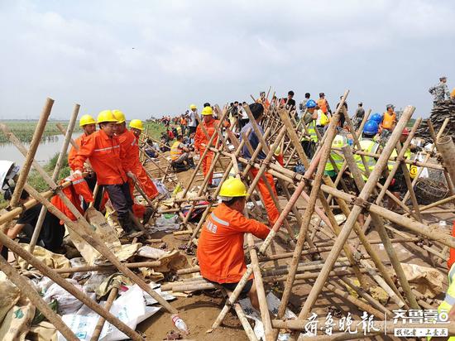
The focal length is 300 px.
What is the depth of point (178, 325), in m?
3.73
